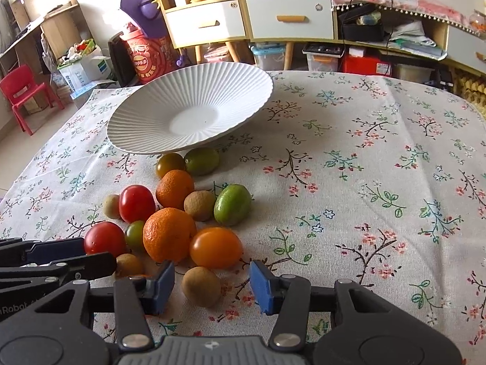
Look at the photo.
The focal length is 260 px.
A straight line from the green fruit at x=232, y=204 to the orange-yellow tomato at x=216, y=248 would be 1.6 inches long.
Side to side, the width of the orange-yellow tomato is about 1.5 inches.
In this image, the depth of the orange-yellow tomato is roughly 6.8 inches.
The segment joining the brown longan at x=201, y=286 and the empty white ribbed plate at x=189, y=116 has a length of 9.3 inches.
The span of the large mandarin from edge to edge is 1.4 inches.
Between the empty white ribbed plate and the green fruit, the more distant from the lens is the empty white ribbed plate.
